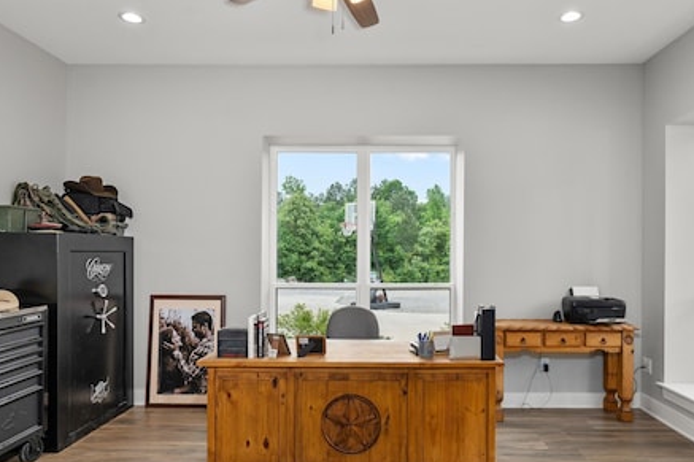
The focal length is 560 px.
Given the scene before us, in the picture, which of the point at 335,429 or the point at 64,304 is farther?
the point at 64,304

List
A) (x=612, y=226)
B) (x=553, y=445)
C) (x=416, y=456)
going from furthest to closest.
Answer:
(x=612, y=226)
(x=553, y=445)
(x=416, y=456)

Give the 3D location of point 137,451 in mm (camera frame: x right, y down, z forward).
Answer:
(-1386, 1467, 3721)

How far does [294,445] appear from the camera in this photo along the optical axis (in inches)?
120

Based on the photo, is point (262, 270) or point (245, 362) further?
point (262, 270)

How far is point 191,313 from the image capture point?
4.88 m

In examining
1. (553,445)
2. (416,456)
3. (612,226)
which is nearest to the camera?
(416,456)

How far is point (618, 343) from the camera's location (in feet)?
13.9

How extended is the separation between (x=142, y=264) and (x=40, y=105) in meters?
1.48

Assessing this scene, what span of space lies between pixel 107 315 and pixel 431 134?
301cm

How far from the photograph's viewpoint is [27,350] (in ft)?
11.6

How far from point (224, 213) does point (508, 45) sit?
8.86ft

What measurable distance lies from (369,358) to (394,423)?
0.38 meters

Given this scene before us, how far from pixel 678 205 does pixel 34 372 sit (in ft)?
15.6

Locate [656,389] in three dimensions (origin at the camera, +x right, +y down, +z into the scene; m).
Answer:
(2.49, 1.28, 4.37)

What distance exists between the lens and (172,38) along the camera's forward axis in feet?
14.4

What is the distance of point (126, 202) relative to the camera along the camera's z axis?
498cm

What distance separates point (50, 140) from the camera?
189 inches

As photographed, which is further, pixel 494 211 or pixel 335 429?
pixel 494 211

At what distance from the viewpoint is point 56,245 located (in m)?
3.77

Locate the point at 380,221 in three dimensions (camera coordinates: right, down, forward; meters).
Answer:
(0.31, -0.08, 5.10)

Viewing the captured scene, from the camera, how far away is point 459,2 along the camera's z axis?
12.0ft

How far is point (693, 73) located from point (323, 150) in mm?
2948
